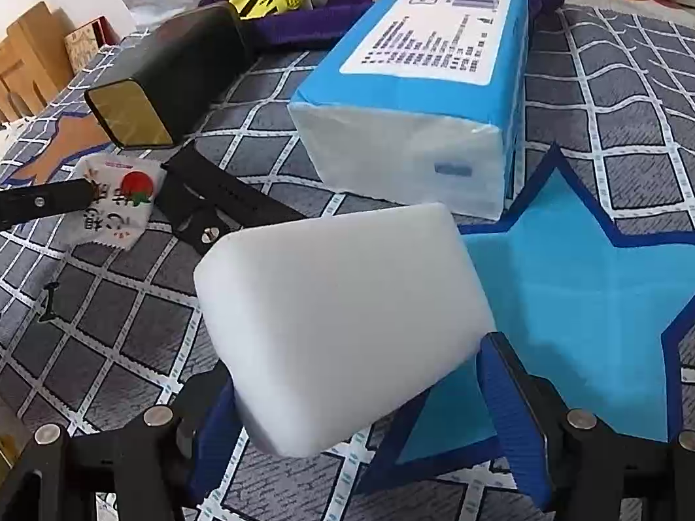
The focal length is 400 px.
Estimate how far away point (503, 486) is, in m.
0.103
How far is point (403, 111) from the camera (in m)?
0.142
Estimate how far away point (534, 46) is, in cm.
26.3
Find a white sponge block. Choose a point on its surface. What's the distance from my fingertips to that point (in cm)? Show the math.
Where the fingertips would meet: pixel (373, 345), depth: about 12.9 cm
White sponge block: pixel (343, 314), depth: about 10.1 cm
Forward = object depth - fingertip depth = 10.1 - 12.9 = -2.8 cm
Right of the fingertips: about -0.8 cm
Down from the fingertips: about -1.6 cm
Total distance = sqrt(forward^2 + right^2 + down^2) = sqrt((-2.8)^2 + (-0.8)^2 + (-1.6)^2) = 3.3 cm
